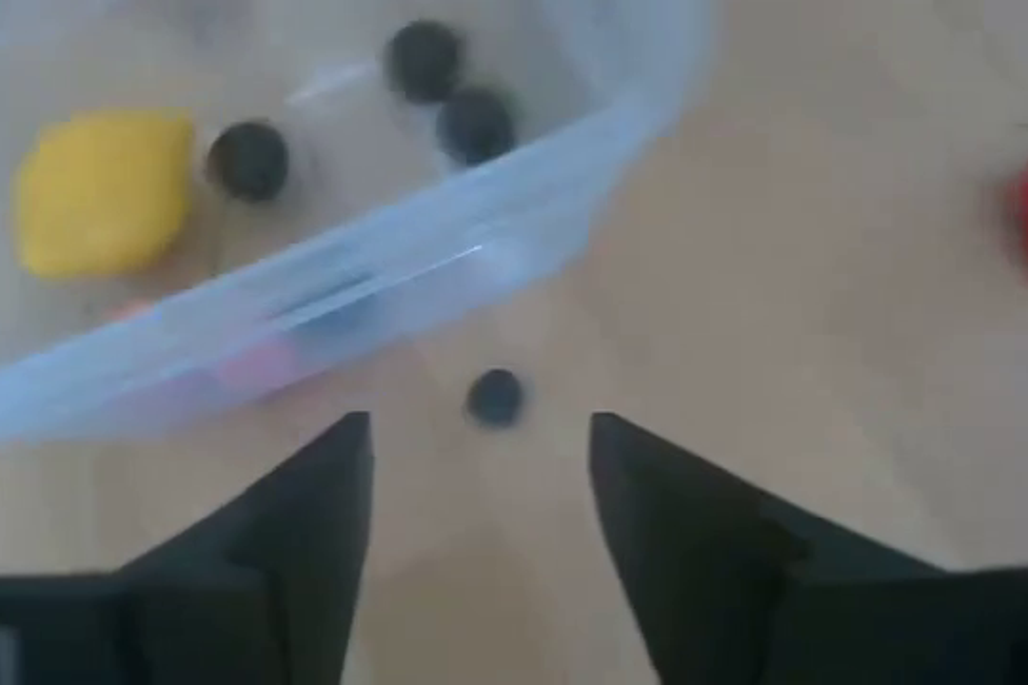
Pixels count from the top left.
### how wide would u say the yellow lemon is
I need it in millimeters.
56mm

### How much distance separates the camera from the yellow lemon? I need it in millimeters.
187mm

